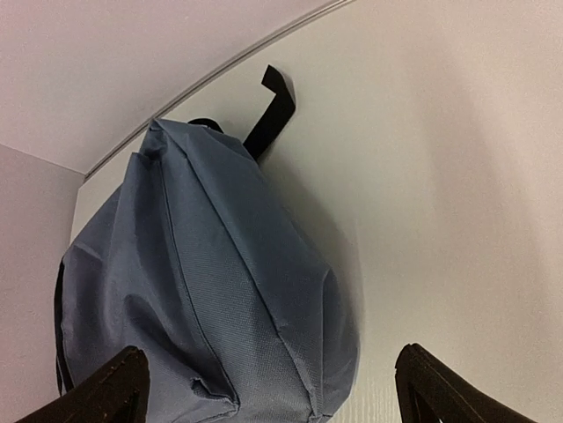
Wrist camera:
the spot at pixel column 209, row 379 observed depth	0.147 m.
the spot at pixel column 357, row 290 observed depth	0.224 m.
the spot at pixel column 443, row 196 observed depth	0.201 m.
